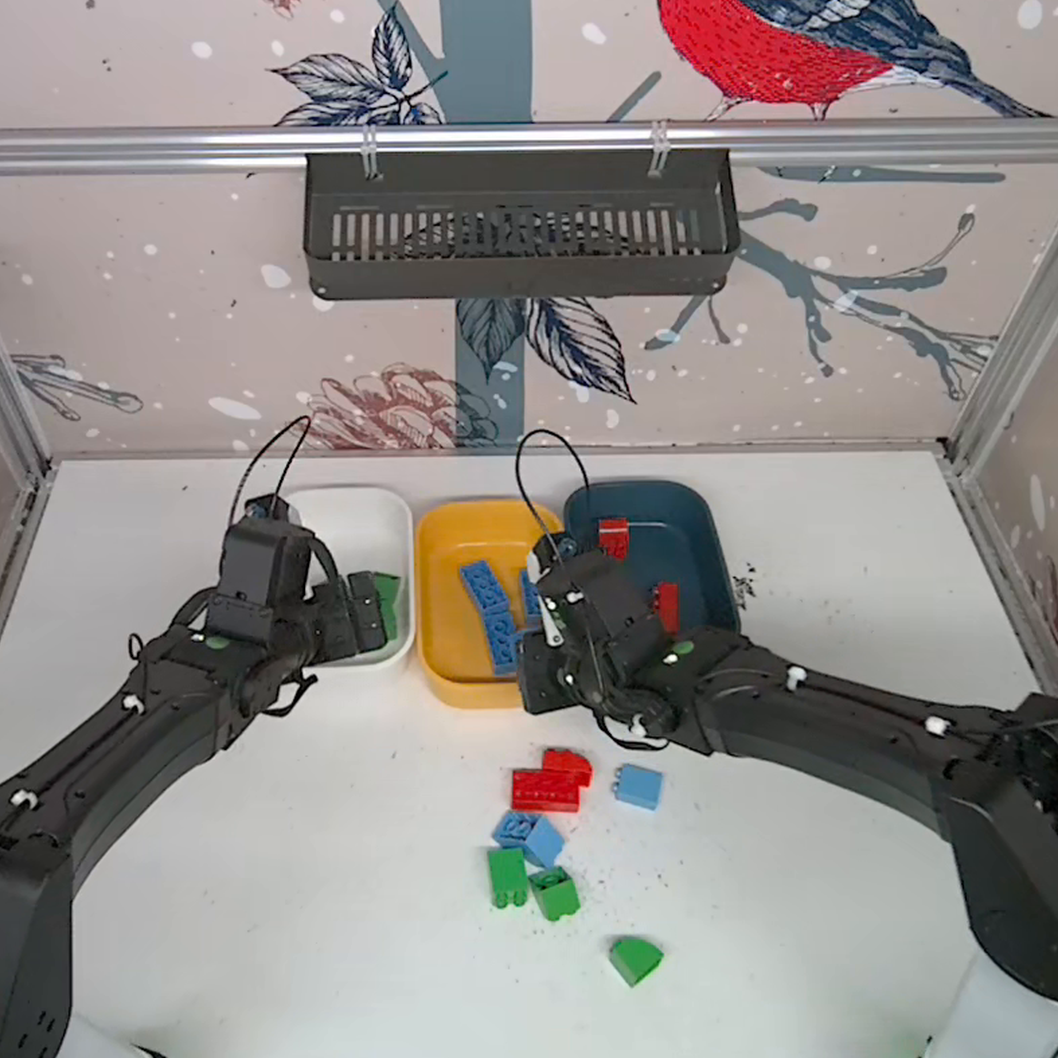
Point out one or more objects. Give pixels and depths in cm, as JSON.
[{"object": "blue lego brick cluster", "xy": [534, 834], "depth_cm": 87.6}, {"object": "green lego brick", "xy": [555, 896], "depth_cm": 85.8}, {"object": "green lego brick", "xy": [636, 959], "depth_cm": 82.1}, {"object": "green lego brick", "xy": [508, 871], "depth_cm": 86.9}]
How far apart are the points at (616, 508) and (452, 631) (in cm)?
23.2
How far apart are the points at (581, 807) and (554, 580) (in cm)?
30.1
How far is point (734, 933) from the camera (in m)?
0.863
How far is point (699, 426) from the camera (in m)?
1.254
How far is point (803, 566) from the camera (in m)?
1.115
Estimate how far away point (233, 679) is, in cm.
62.3
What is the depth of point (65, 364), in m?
1.180
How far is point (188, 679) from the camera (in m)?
0.613
